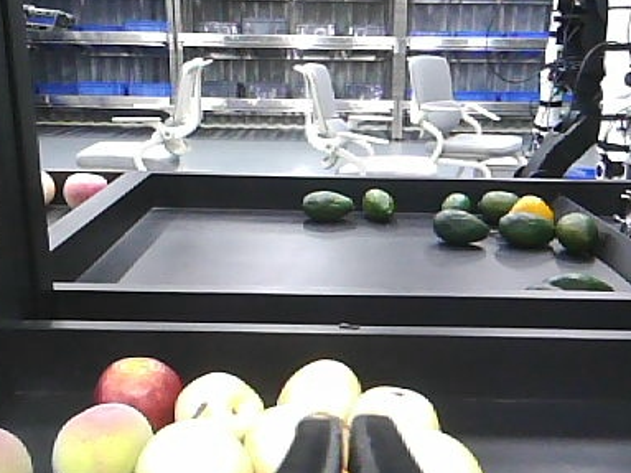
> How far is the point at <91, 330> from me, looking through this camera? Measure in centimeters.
80.6 centimeters
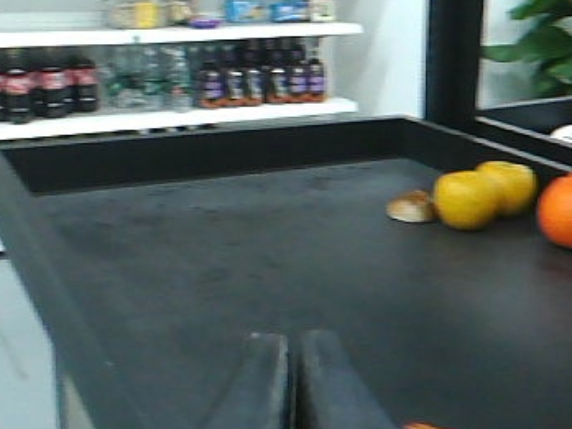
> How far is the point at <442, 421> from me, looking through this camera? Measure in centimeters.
62.8 centimeters
